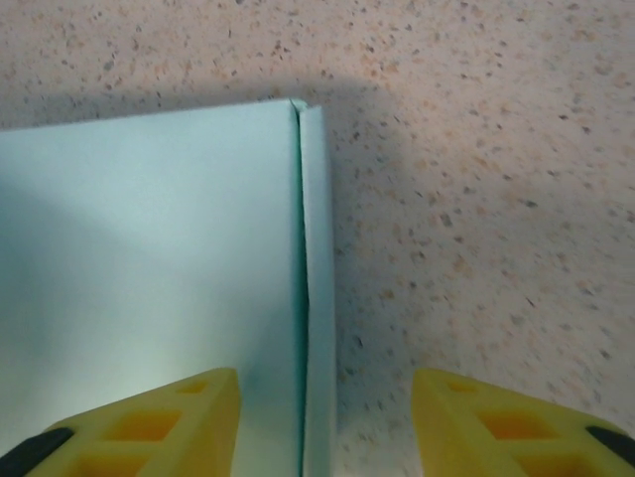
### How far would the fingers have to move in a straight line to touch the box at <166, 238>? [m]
0.059 m

